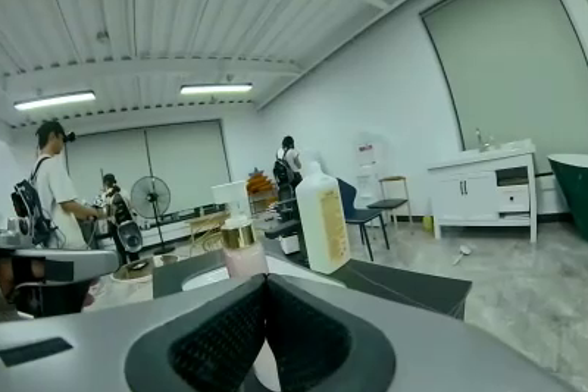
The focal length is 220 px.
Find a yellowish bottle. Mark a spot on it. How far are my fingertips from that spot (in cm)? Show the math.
Where the fingertips would meet: at (254, 274), depth: about 10.7 cm
Yellowish bottle: at (322, 220), depth: about 49.1 cm
Ahead = object depth - fingertip depth = 49.1 - 10.7 = 38.4 cm
Right of the fingertips: about 13.0 cm
Down from the fingertips: about 6.4 cm
Total distance = sqrt(ahead^2 + right^2 + down^2) = sqrt(38.4^2 + 13.0^2 + 6.4^2) = 41.0 cm
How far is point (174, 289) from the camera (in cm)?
57.1
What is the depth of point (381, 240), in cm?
238.7
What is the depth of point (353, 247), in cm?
240.3
